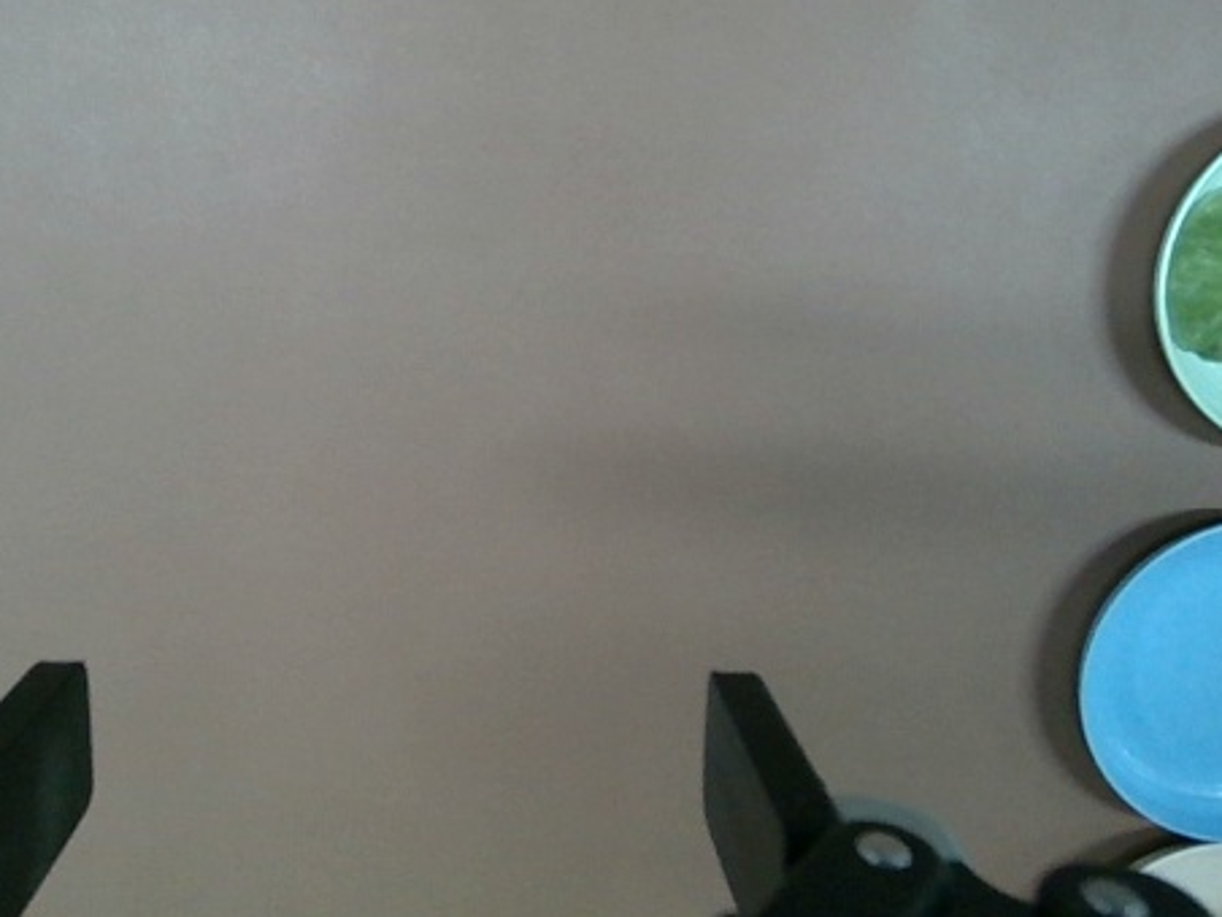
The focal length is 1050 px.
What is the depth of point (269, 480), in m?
0.61
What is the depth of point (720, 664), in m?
0.62
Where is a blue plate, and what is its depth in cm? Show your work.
Pixel: (1204, 645)
Endpoints: (1200, 534), (1200, 837)
Apparent size = 837 - 534 = 303 px
Actual size: about 18.2 cm
Distance = focal length * actual size / apparent size = 1050 * 18.2 / 303 = 63.1 cm
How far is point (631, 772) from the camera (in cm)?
63.2
